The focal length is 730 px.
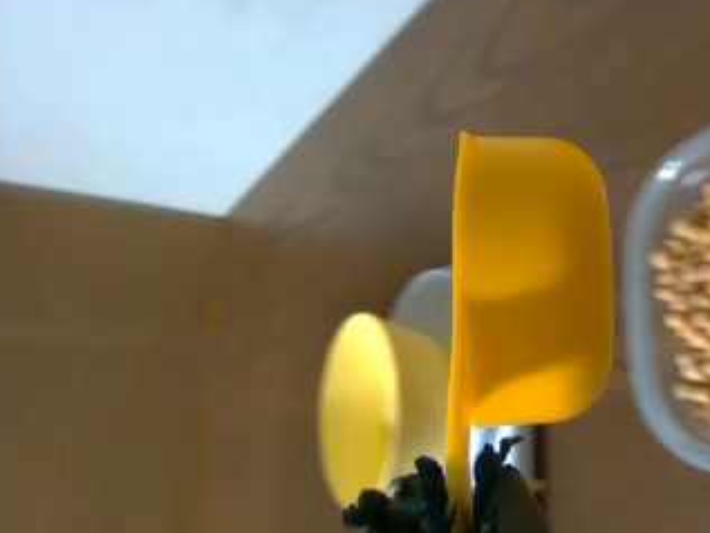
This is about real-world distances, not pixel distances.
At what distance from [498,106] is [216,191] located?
2.318 ft

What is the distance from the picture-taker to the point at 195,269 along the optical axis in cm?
122.6

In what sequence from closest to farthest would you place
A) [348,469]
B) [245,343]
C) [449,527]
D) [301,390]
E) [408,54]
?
[449,527] < [348,469] < [408,54] < [301,390] < [245,343]

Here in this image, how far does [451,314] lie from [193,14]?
1.347 feet

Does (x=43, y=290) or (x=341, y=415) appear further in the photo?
(x=43, y=290)

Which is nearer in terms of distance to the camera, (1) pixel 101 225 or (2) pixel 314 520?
(2) pixel 314 520

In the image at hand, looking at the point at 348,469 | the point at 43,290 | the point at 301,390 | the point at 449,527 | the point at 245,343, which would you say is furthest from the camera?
the point at 43,290

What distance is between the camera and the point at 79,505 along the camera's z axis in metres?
1.098

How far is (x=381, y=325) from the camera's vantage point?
432mm

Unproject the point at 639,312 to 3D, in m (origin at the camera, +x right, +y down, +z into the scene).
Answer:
(0.105, 0.017, 0.257)

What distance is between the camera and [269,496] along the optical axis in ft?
2.780

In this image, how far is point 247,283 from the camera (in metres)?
1.068

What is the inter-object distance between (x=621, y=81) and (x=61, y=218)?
0.983 meters

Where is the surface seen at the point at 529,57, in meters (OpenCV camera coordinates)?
(0.116, -0.139, 0.471)

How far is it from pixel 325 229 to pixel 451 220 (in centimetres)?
27.4

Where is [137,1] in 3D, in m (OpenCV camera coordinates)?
(-0.192, -0.238, 0.678)

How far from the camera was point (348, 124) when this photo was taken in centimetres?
77.0

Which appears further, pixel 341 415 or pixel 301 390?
pixel 301 390

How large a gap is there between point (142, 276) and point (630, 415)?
0.968 metres

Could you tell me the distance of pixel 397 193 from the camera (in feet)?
2.087

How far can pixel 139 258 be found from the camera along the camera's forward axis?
3.939 feet

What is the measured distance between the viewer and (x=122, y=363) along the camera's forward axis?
1159 mm

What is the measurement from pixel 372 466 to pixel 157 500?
2.479 ft
